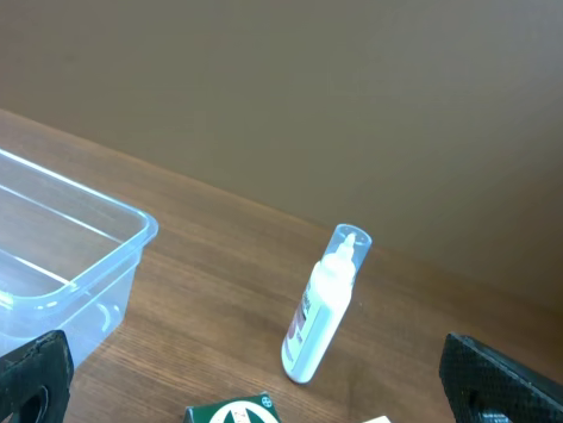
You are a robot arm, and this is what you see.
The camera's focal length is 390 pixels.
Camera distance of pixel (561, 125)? approx. 521 millimetres
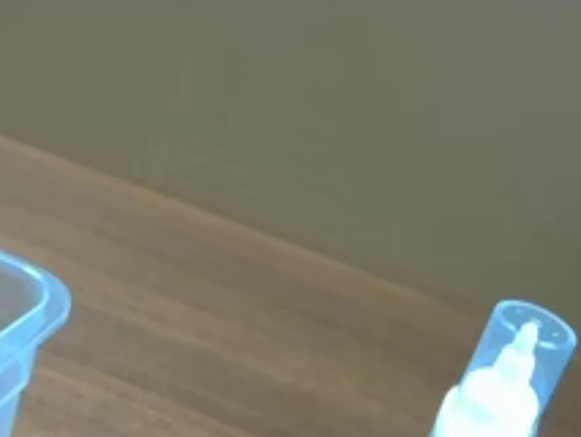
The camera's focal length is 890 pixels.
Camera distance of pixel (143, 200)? approx. 634 millimetres
